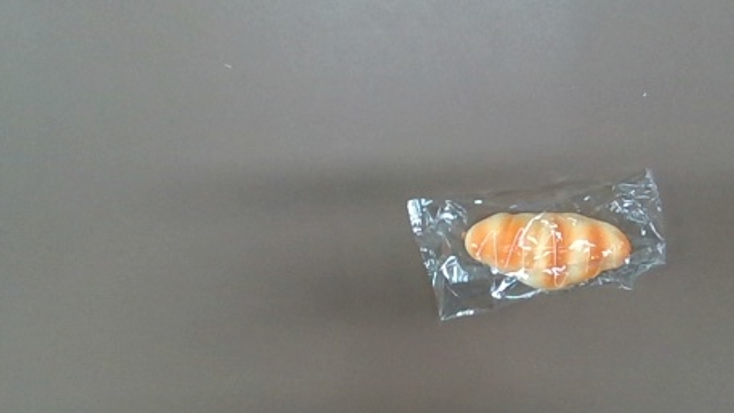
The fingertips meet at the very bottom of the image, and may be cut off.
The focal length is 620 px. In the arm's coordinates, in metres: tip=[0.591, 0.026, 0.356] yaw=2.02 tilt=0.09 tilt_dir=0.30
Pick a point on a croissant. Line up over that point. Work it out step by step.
Croissant: at (555, 252)
Where the gripper would land: (403, 160)
Error right in the picture: about 0.120 m
Error up in the picture: about -0.068 m
Picture right, in the arm's axes = (cos(yaw), sin(yaw)) = (cos(2.02), sin(2.02)) = (-0.434, 0.901)
Picture up, in the arm's axes = (-sin(yaw), cos(yaw)) = (-0.901, -0.434)
Move = error right * picture right + error up * picture up = 0.120 * (-0.434, 0.901) + (-0.068) * (-0.901, -0.434) = (0.009, 0.138) m
New position = tip + move = (0.591, 0.026) + (0.009, 0.138) = (0.600, 0.164) m
Length of the move = sqrt(0.009^2 + 0.138^2) = 0.138 m
Lined up already (within 0.02 m)? 0.138 >= 0.02, so no
